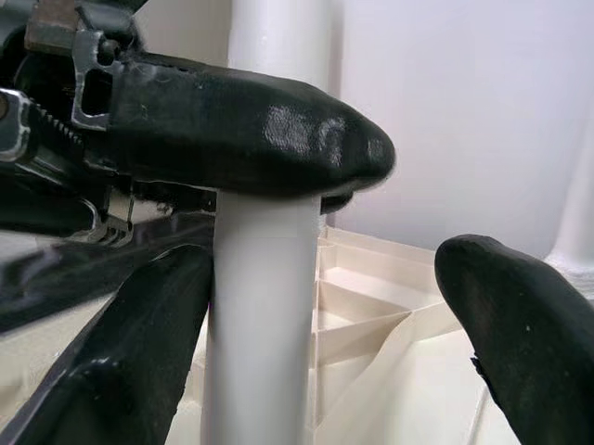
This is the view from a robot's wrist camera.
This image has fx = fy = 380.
Measure the straight-line distance from the spot at pixel x=197, y=273 to the spot at pixel x=270, y=226.
1) 2.6 inches
2) 1.4 inches
3) 0.7 inches
=> 3
I'd like the distance from the camera to the spot at pixel x=91, y=28.
1) 3.0 inches
2) 1.5 inches
=> 1
Not the pixel distance, the real one: how far is the spot at pixel x=376, y=137 from the spot at pixel x=478, y=327?
1) 1.8 inches
2) 3.1 inches
=> 1
how far the spot at pixel x=260, y=152 from the spot at pixel x=133, y=78
1) 1.1 inches
2) 2.2 inches
=> 1
From this vantage point, how far off is the spot at pixel x=260, y=152?
1) 5.0 inches
2) 2.5 inches
=> 2
Is the spot at pixel x=270, y=226 less than 1.5 inches from the camera?
1) No
2) Yes
=> 1
Estimate depth: the spot at pixel x=376, y=137.
1) 9.7 inches
2) 5.4 inches
3) 3.0 inches
4) 17.4 inches
=> 3
Say the depth of the spot at pixel x=197, y=273.
1) 25.1 inches
2) 3.2 inches
3) 12.6 inches
4) 6.4 inches
=> 2
